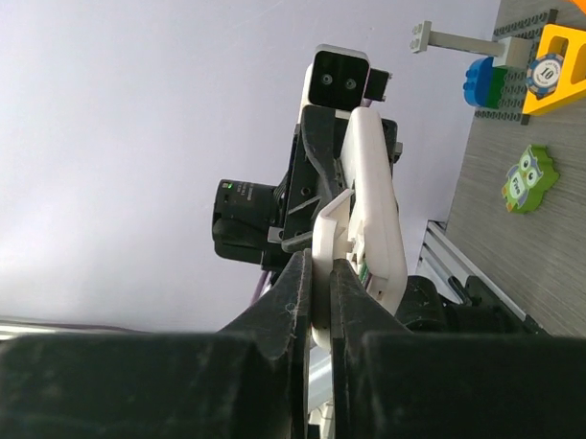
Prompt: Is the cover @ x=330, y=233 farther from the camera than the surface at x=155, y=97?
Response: nope

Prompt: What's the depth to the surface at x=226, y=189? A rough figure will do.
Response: 35 centimeters

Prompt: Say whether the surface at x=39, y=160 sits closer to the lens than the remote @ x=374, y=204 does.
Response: nope

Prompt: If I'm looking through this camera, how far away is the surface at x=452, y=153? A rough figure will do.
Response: 70 centimeters

